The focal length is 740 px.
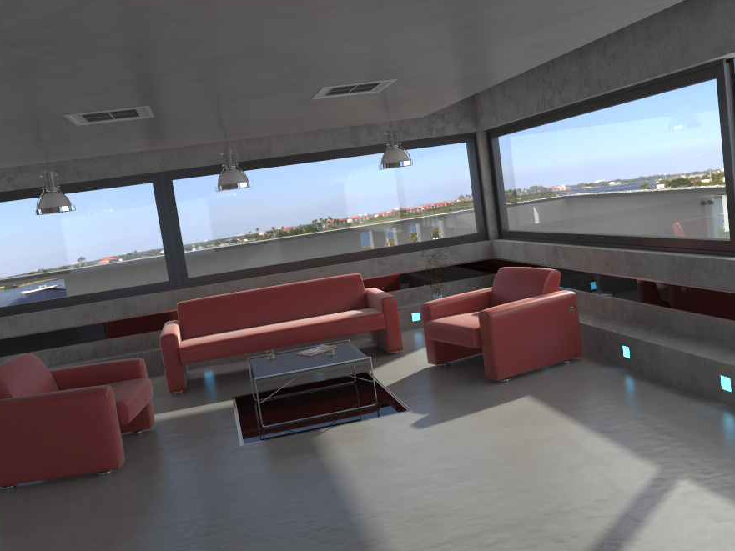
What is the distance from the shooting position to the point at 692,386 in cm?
567

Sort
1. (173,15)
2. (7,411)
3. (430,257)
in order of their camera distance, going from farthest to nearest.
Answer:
1. (430,257)
2. (7,411)
3. (173,15)

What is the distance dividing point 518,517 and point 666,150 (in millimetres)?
3856

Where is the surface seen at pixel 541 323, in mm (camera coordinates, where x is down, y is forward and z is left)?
(440, 6745, -1579)

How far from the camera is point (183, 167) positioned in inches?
364

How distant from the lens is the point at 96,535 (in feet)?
14.9

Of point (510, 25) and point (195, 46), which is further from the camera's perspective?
point (510, 25)

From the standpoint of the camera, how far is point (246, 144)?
938cm

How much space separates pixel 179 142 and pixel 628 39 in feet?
14.7

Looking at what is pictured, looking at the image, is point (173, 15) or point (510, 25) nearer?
point (173, 15)

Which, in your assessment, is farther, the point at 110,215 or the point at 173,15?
the point at 110,215

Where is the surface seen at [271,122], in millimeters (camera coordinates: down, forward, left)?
(-1477, 7110, 924)

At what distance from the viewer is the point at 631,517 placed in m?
3.84

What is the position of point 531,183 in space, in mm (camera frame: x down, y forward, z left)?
(-1133, 9141, -2019)

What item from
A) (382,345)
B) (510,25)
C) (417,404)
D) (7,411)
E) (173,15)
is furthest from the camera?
(382,345)

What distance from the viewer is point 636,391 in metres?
5.87

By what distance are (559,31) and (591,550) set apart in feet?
9.62

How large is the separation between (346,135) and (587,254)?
3.61 m

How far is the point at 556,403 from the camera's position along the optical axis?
583cm

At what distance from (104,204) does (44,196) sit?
1829 millimetres

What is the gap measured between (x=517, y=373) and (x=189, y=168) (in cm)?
500

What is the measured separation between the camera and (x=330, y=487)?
478 cm

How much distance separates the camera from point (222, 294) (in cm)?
877
